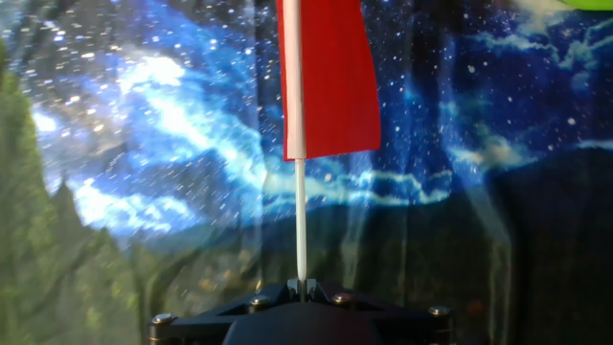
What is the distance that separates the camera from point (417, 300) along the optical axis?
56.1 centimetres

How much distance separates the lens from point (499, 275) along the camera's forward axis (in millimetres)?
544

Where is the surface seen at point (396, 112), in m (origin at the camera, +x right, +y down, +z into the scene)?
(0.108, -0.070, 0.539)

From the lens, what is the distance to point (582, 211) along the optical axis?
1.719 ft

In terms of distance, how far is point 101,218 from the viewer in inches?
23.97

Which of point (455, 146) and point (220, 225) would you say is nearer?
point (455, 146)

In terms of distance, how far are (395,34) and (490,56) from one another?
0.12 meters

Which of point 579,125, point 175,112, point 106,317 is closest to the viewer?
point 579,125

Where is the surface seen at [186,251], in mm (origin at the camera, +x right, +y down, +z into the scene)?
(-169, 114, 597)

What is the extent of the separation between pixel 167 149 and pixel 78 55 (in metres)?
0.17

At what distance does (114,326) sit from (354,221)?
14.98 inches

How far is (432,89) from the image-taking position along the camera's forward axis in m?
0.53

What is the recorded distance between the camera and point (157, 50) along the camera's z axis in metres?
0.57

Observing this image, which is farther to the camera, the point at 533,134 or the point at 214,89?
the point at 214,89

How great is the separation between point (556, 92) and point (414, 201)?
0.683 ft

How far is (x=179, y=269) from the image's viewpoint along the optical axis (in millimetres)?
601

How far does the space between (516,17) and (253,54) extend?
31.9cm

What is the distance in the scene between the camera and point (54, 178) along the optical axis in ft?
2.01

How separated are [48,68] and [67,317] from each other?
0.36 m

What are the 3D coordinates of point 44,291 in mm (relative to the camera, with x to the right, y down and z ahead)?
(-387, 180, 635)

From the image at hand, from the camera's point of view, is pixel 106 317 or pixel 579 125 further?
pixel 106 317

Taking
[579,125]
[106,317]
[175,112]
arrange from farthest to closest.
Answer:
[106,317] → [175,112] → [579,125]

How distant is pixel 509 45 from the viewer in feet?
1.68
